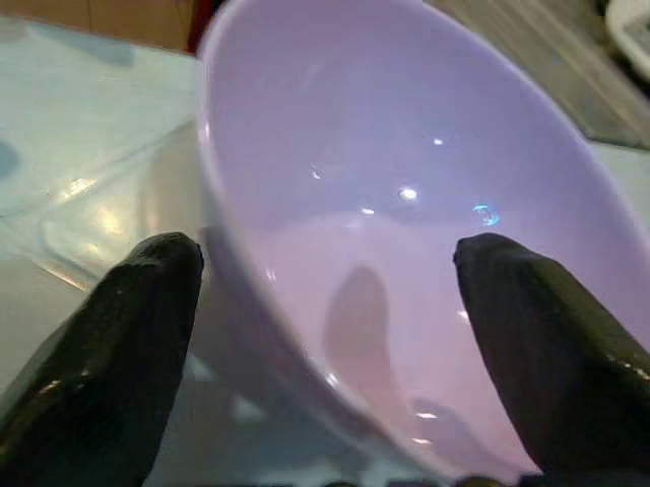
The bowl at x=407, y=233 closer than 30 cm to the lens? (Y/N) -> Y
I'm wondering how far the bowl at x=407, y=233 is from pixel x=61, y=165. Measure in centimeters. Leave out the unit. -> 12.2
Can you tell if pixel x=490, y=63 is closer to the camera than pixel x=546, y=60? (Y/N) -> Y
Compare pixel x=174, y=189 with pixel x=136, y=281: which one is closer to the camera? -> pixel x=136, y=281
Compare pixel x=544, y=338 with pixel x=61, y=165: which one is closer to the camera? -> pixel x=544, y=338
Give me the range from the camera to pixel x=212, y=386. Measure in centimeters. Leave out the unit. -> 10.6
